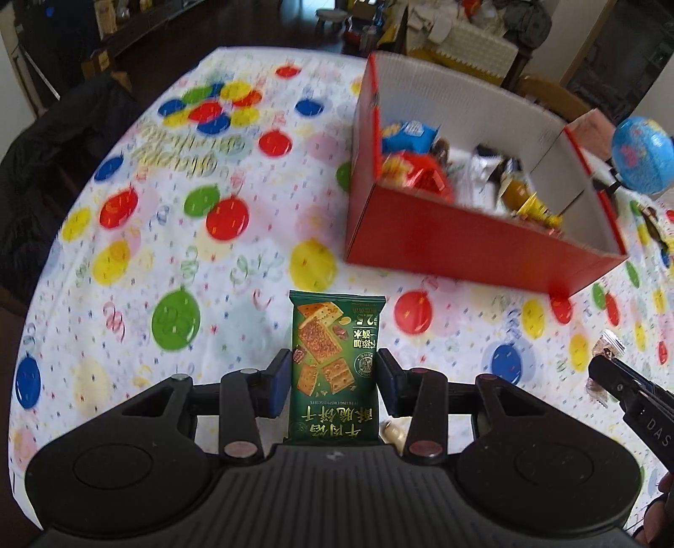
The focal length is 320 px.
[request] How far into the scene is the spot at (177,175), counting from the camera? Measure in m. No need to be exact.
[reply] Its depth is about 0.30 meters.
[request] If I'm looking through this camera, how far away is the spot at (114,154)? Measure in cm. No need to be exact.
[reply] Somewhere near 30 centimeters.
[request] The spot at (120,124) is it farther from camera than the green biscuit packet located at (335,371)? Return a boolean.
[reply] True
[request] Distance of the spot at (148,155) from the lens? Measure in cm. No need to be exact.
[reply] Maybe 31 centimeters.
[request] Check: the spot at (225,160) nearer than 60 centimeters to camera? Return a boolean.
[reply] True
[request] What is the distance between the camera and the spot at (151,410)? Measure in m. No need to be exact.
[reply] The depth is 0.08 meters.
